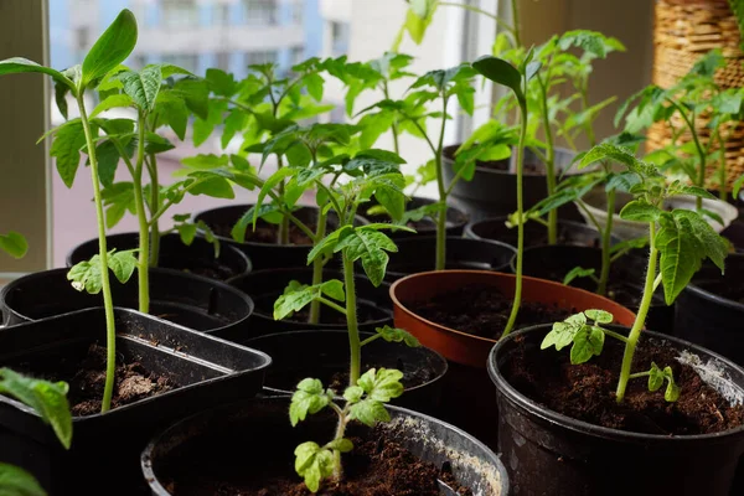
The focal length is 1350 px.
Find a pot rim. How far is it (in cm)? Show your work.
Pixel: (475, 272)
Opposite edges: (393, 301), (629, 309)
Apparent size = √((629 − 393)² + (309 − 301)²) = 236 px
True size ≈ 12.0 cm
Depth = focal length × true size / apparent size = 1350 × 12.0 / 236 = 68.6 cm
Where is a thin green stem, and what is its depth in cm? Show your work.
Pixel: (102, 261)
Opposite edges: (82, 92), (109, 407)
Apparent size = √((109 − 82)² + (407 − 92)²) = 316 px
True size ≈ 12.4 cm
Depth = focal length × true size / apparent size = 1350 × 12.4 / 316 = 53.0 cm
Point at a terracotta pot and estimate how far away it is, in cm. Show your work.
Pixel: (500, 280)
Opposite edges: (393, 313), (629, 310)
Apparent size = √((629 − 393)² + (313 − 310)²) = 236 px
True size ≈ 12.2 cm
Depth = focal length × true size / apparent size = 1350 × 12.2 / 236 = 69.8 cm
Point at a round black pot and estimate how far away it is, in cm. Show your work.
Pixel: (335, 363)
Opposite edges: (246, 344), (442, 376)
Apparent size = √((442 − 246)² + (376 − 344)²) = 199 px
True size ≈ 9.3 cm
Depth = focal length × true size / apparent size = 1350 × 9.3 / 199 = 63.1 cm
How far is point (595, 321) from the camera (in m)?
0.56
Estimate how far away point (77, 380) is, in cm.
55.7
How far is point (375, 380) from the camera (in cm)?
51.9
